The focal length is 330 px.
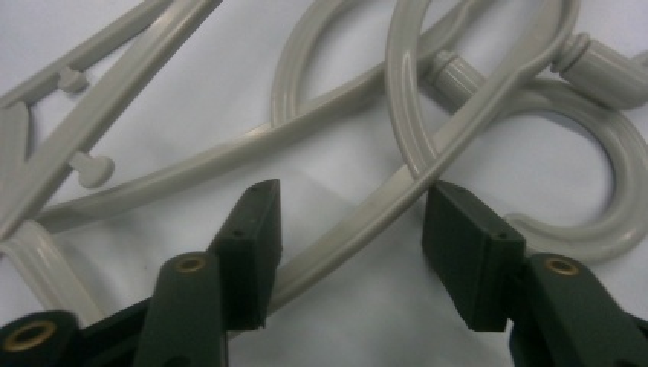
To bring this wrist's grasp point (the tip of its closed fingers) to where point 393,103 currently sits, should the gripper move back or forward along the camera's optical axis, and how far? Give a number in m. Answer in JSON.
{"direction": "back", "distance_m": 0.020}

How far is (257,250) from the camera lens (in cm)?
6.8

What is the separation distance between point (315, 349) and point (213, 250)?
5.5 cm

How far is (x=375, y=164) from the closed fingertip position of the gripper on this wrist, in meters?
0.017

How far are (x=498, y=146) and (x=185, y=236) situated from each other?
11.4 centimetres

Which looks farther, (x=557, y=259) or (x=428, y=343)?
(x=428, y=343)

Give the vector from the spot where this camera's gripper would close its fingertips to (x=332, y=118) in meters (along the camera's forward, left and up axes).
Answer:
(0.010, 0.006, 0.030)

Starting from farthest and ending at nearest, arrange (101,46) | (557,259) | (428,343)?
(101,46)
(428,343)
(557,259)

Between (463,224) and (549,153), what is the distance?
65 mm

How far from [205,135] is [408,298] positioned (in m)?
0.093

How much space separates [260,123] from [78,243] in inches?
3.06

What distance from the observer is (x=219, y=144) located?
12.6cm

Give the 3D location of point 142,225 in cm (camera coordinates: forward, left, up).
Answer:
(11.7, 6.4, -1.5)

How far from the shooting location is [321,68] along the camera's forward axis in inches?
5.23

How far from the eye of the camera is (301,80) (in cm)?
12.9

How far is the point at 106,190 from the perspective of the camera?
116 millimetres

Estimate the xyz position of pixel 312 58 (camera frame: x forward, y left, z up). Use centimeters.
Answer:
(13.4, 0.4, 5.0)

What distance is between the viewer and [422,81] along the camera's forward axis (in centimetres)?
12.6

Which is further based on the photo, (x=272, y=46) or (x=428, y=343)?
(x=272, y=46)

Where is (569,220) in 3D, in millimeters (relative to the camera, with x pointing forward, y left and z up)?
(107, -80, -12)

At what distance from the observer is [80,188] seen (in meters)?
0.124

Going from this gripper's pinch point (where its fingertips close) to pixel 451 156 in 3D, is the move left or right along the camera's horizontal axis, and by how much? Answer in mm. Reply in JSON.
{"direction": "right", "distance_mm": 26}

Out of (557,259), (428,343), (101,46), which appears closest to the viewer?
(557,259)

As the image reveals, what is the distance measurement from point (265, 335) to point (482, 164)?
9.2 cm

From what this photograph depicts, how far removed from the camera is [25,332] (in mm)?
51

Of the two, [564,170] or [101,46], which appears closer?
[564,170]

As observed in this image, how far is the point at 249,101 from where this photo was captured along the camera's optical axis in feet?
0.429
